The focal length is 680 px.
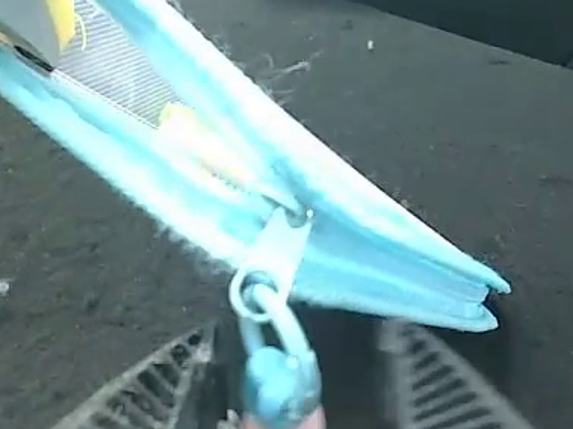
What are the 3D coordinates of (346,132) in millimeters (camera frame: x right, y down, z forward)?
(33, -45, 370)

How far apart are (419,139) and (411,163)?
0.071ft

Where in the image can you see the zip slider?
(283,237)

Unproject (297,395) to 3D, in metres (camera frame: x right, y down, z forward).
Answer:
(0.002, 0.031, 0.115)

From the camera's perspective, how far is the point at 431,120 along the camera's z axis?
0.380m

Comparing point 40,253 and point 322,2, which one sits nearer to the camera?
point 40,253

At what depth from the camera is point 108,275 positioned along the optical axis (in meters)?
0.289

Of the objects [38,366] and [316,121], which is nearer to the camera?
[38,366]

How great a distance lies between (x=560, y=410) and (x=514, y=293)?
0.054 m

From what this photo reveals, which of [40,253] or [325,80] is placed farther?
[325,80]

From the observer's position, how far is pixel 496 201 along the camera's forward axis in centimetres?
33.3

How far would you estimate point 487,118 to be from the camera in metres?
0.383

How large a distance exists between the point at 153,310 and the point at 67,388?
45 mm

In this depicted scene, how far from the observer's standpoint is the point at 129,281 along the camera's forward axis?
0.286 metres

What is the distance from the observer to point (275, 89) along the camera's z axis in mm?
396

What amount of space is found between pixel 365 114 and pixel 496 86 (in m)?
0.086

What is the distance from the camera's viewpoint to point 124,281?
28.6 centimetres

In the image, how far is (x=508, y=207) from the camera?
13.02 inches
